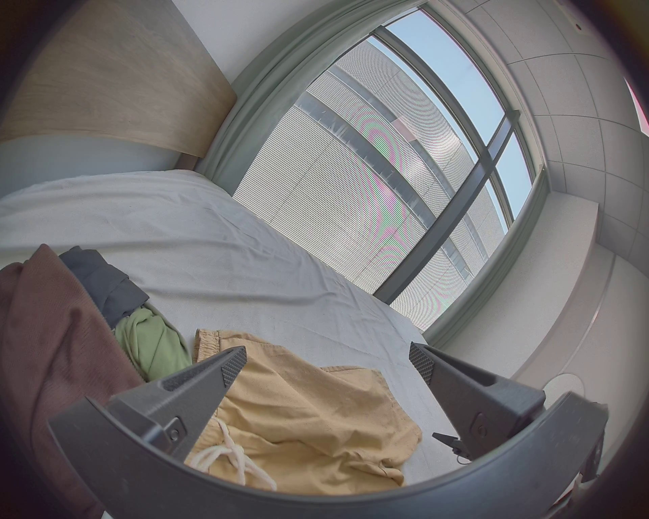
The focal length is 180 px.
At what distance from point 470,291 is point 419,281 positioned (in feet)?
2.08

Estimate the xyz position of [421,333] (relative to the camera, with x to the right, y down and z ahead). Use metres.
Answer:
(1.030, 0.779, 1.623)

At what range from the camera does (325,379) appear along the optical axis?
0.869 feet

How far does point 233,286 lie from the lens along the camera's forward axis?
1.177 ft

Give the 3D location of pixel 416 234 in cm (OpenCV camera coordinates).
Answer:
(75.3, -20.7, 132.7)

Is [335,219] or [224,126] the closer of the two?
[224,126]

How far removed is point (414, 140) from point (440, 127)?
1.060ft

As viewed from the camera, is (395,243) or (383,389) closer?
(383,389)

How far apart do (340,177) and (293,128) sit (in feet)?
1.41

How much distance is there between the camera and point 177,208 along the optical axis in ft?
1.36

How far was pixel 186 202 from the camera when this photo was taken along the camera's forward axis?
1.563 feet

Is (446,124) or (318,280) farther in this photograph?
(446,124)

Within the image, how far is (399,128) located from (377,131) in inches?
7.14

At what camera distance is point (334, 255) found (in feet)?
4.11

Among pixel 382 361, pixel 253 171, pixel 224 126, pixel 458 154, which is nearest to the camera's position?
pixel 382 361

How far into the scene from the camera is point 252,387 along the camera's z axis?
17.0 centimetres

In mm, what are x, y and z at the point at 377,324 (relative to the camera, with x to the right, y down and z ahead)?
(256, 309, 796)

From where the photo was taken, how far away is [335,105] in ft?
2.90

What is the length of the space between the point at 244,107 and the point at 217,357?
3.600ft

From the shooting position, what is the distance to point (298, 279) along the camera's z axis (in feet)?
2.07

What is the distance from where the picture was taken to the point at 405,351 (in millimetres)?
723

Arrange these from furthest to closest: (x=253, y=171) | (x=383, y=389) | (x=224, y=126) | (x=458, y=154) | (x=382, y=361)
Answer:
(x=458, y=154), (x=253, y=171), (x=224, y=126), (x=382, y=361), (x=383, y=389)

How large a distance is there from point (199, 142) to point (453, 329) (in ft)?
8.22
